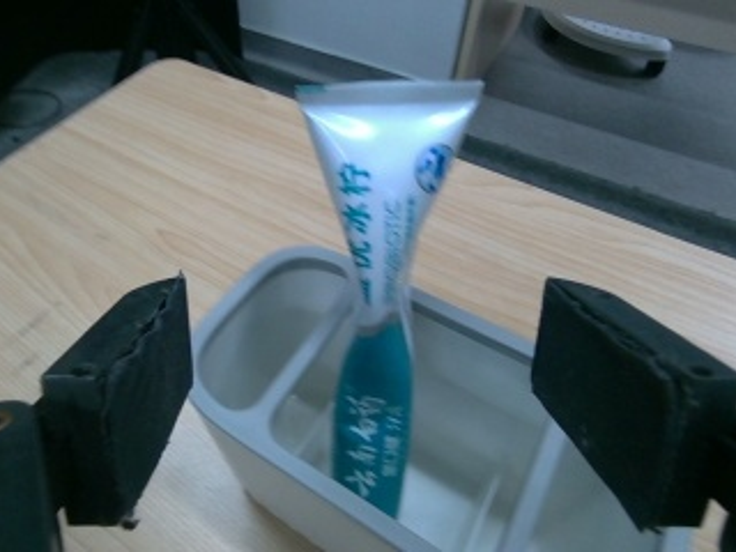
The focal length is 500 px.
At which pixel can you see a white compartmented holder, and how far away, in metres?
(231, 311), 0.174 metres

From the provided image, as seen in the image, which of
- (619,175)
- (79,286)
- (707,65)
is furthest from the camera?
(707,65)

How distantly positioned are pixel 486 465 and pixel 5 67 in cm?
154.9

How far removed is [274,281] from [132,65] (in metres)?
1.333

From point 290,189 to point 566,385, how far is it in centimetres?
30.8

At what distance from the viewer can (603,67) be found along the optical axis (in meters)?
1.597

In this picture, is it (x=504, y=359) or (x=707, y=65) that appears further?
(x=707, y=65)

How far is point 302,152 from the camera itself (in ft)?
1.307

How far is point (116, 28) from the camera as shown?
53.94 inches

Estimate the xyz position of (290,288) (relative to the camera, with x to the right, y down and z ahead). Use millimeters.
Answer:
(-31, 5, 196)

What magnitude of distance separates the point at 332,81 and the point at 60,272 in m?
1.290

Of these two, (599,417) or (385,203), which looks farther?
(385,203)

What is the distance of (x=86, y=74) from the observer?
1.444 meters

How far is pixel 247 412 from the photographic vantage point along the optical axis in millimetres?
148

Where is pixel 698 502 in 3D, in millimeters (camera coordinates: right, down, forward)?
(44, 30, 70)

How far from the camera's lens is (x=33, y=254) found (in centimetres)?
31.8

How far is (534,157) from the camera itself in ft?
4.313

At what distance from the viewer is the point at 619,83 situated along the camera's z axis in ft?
5.073
